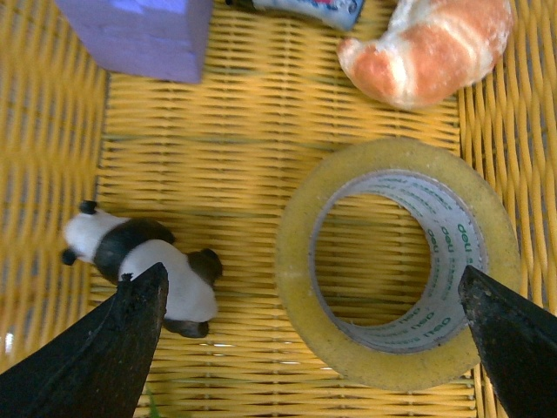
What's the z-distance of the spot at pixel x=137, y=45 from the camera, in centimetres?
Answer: It's roughly 17.1 cm from the lens.
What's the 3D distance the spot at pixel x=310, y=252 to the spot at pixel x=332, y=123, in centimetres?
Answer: My estimate is 9.6 cm.
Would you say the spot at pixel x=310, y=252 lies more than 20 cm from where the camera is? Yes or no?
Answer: No
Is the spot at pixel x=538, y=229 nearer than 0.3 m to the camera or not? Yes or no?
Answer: Yes
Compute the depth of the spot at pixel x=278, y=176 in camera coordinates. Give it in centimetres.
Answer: 20.2 cm, roughly.
